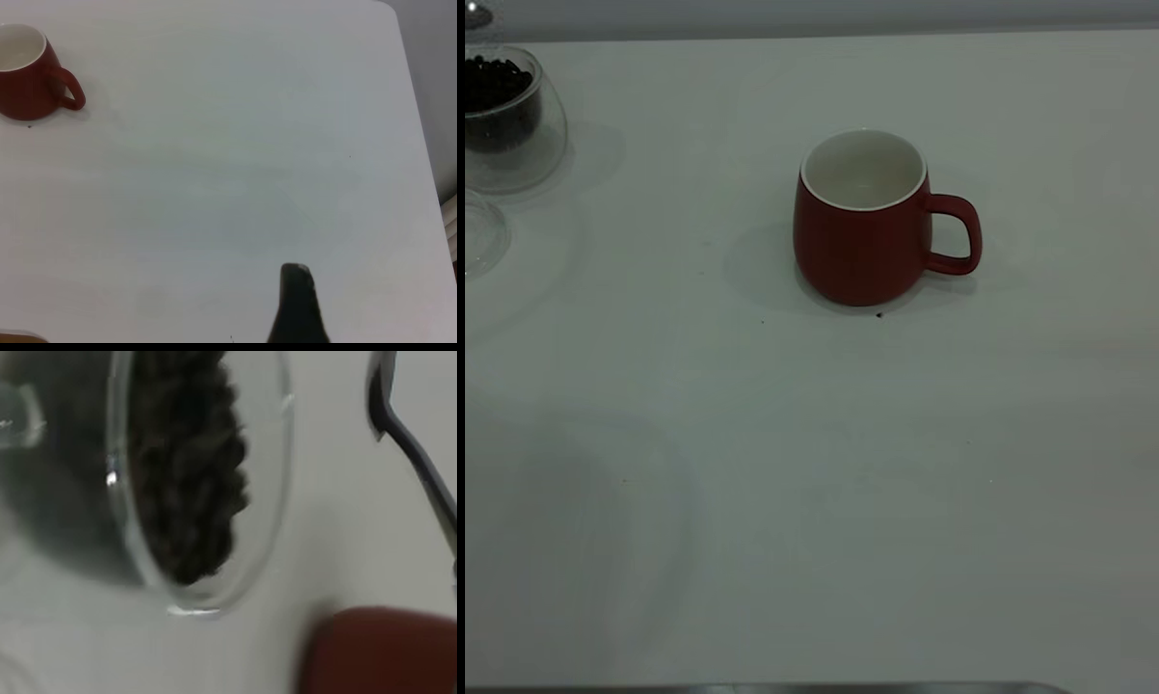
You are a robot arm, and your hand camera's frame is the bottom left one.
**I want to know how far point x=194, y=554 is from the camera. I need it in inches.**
Maybe 9.3 inches.

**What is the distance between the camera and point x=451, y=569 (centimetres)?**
Approximately 71.2 centimetres.

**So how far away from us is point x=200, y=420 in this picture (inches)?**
9.3 inches, roughly.

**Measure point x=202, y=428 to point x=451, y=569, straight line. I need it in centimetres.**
I get 50.6 centimetres.

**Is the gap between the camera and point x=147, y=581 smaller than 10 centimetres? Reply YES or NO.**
NO

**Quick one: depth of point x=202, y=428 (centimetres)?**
Around 23.7 centimetres.

